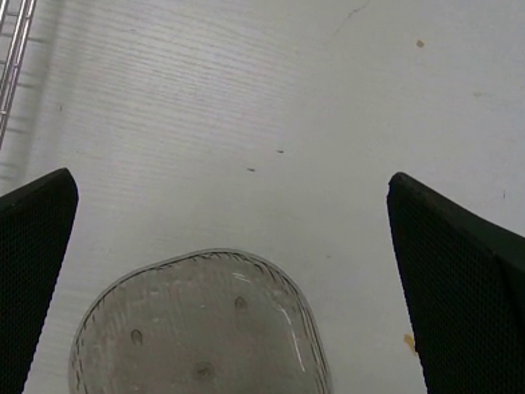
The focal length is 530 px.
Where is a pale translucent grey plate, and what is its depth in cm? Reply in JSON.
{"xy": [197, 346], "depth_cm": 31.9}
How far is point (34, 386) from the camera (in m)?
0.310
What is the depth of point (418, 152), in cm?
34.9
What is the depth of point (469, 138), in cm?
35.3
